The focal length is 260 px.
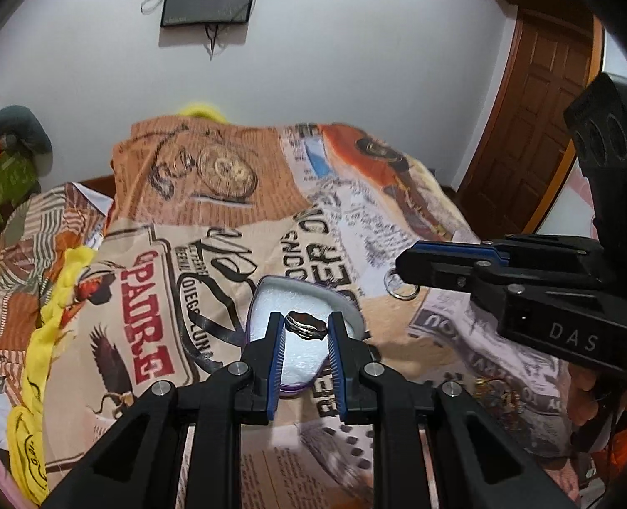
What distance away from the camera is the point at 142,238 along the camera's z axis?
1.087 feet

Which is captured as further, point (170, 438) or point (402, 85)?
point (402, 85)

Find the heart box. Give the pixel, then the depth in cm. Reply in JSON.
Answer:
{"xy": [265, 296], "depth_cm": 21.7}

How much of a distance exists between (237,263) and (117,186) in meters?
0.317

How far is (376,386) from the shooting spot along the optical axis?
7.1 cm

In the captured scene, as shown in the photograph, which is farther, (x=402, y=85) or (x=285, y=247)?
(x=402, y=85)

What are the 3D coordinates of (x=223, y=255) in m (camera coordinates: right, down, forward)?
(-0.104, 0.001, 0.283)

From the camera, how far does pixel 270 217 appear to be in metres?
0.442

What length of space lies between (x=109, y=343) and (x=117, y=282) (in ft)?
0.209

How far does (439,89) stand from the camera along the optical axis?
4.371 feet

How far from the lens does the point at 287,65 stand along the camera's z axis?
1.011 m

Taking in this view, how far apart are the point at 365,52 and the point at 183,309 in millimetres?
1492

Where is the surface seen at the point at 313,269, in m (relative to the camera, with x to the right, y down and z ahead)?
(0.000, 0.016, 0.274)

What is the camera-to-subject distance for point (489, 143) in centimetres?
155.9

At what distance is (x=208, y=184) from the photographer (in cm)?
41.4

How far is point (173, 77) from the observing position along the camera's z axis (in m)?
0.846

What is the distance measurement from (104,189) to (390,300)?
0.805m

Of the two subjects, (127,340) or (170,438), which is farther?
(127,340)

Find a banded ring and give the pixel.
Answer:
(307,325)
